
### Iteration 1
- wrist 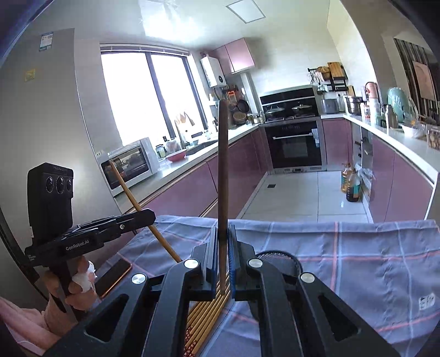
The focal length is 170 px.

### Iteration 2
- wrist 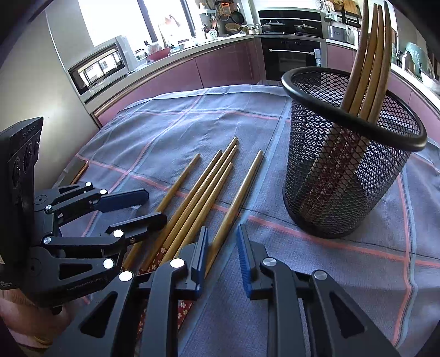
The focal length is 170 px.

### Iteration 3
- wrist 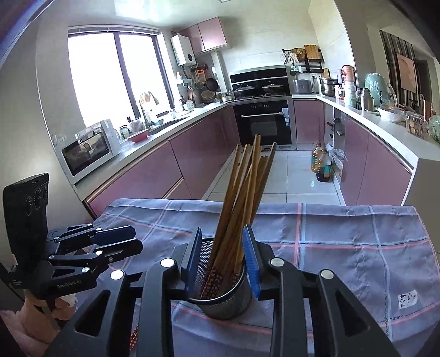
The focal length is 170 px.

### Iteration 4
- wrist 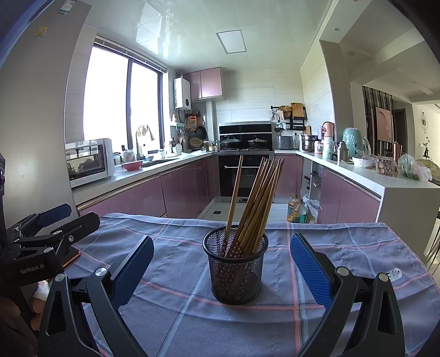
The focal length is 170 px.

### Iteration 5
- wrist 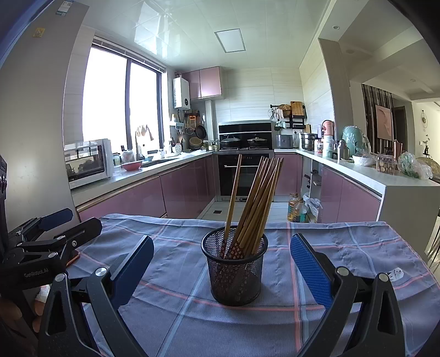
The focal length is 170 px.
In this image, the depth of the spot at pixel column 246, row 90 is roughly 2.564 metres.
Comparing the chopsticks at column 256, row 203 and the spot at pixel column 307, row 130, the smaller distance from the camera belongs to the chopsticks at column 256, row 203.
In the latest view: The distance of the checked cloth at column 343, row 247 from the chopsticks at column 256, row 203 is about 0.240 metres.
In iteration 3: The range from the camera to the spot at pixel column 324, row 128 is 1.610 metres.
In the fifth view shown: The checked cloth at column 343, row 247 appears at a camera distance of 0.274 metres.
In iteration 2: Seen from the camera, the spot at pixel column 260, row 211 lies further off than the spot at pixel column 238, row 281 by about 0.028 metres.
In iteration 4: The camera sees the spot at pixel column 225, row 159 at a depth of 2.462 metres.
